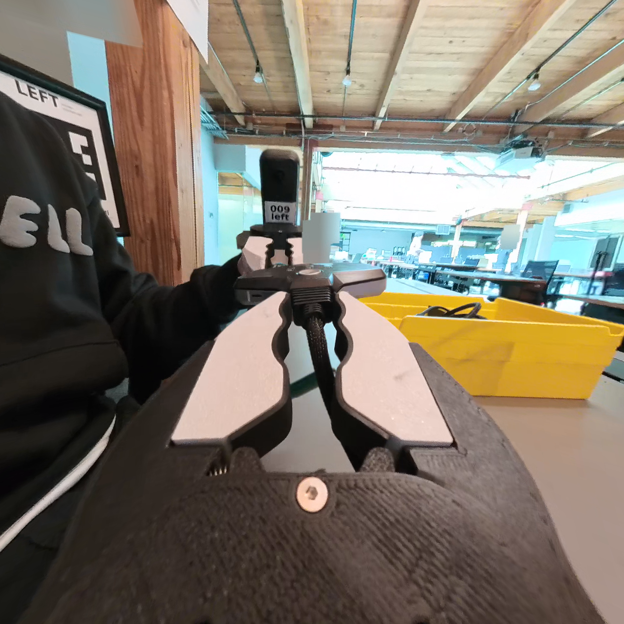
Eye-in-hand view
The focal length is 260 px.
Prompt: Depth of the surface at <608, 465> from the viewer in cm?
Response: About 23 centimetres.

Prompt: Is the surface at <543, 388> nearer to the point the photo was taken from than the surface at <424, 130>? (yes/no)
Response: Yes

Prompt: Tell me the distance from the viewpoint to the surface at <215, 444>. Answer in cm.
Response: 6 centimetres from the camera.

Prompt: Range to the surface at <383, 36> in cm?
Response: Roughly 313 centimetres from the viewpoint.

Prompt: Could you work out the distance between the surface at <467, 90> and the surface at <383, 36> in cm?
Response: Roughly 171 centimetres.

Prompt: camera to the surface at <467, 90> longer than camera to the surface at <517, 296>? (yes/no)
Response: Yes

